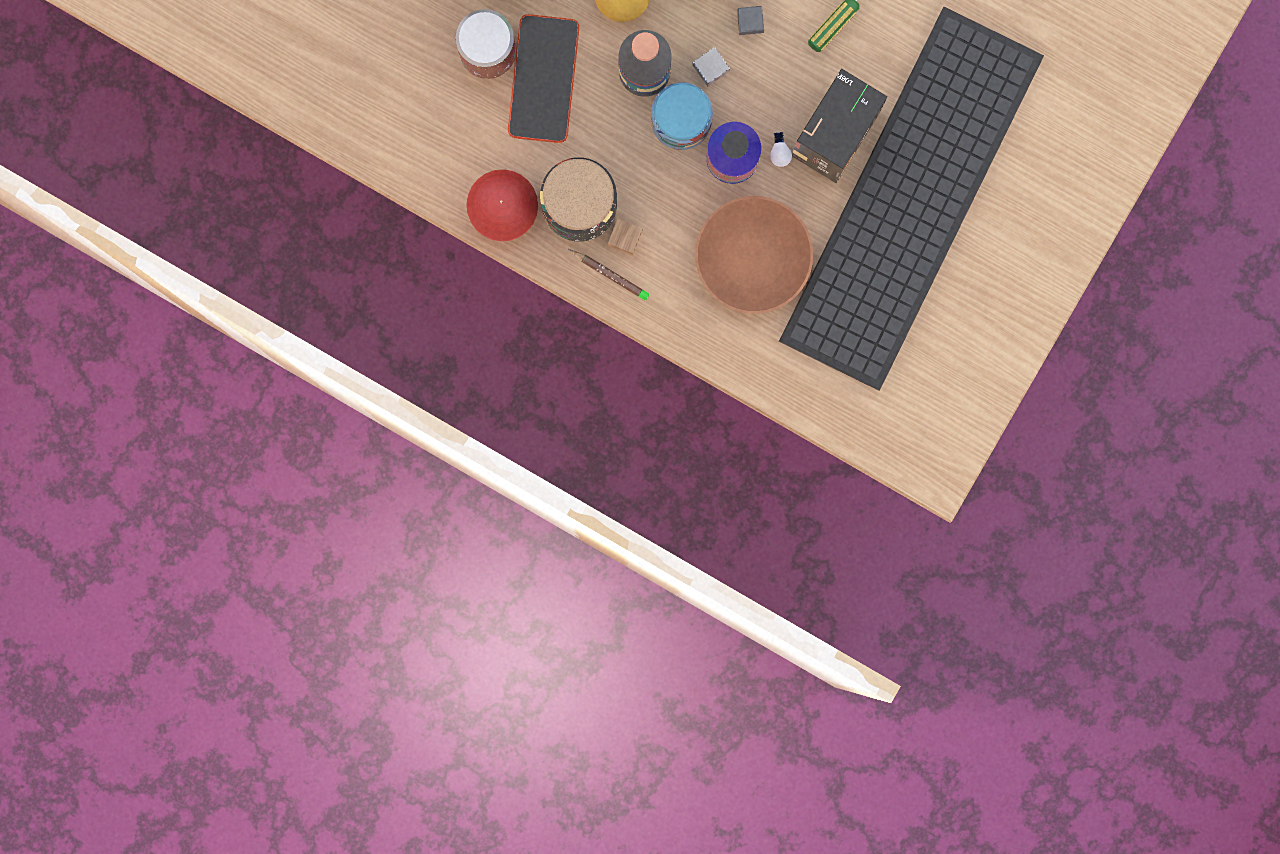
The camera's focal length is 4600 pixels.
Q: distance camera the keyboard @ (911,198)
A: 5.33m
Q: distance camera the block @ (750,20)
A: 5.32m
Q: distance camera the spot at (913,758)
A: 6.02m
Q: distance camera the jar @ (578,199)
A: 5.21m
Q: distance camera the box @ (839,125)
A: 5.18m
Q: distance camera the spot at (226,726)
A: 6.02m
